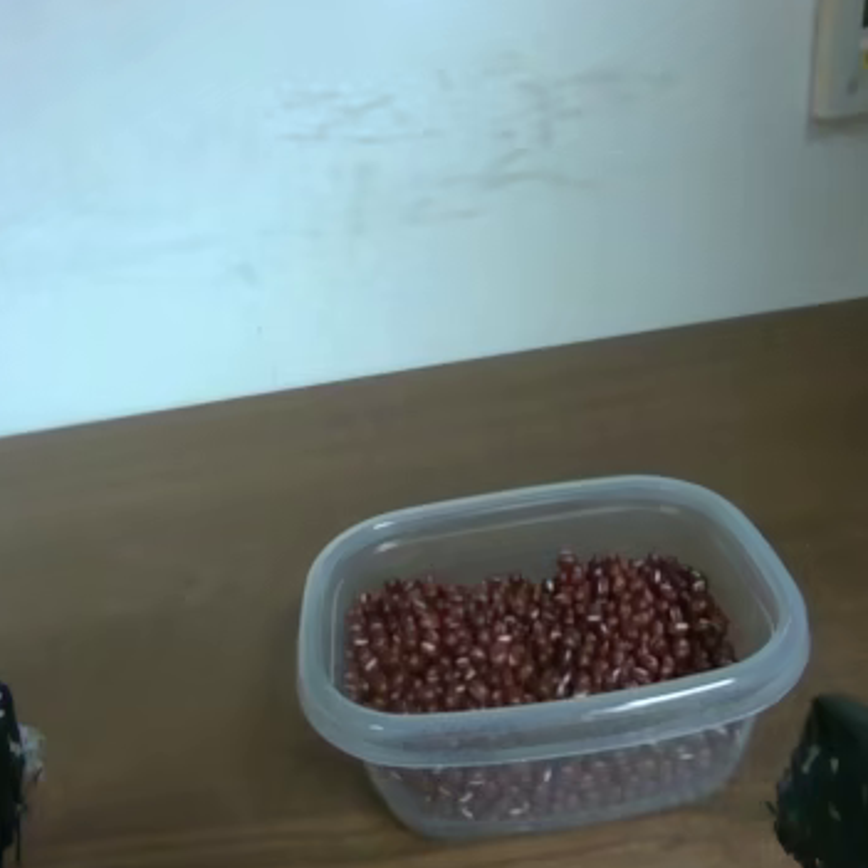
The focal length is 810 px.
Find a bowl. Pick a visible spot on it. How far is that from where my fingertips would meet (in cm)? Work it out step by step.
Where the fingertips would meet: at (414, 728), depth ~ 9.5 cm
Bowl: at (441, 757), depth ~ 22.4 cm
Forward = object depth - fingertip depth = 22.4 - 9.5 = 12.9 cm
Right of the fingertips ~ 0.7 cm
Down from the fingertips ~ 5.6 cm
Distance = sqrt(forward**2 + right**2 + down**2) = sqrt(12.9**2 + 0.7**2 + 5.6**2) = 14.1 cm
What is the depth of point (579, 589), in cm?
31.2
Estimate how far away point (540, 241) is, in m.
0.595
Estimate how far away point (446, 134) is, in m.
0.557
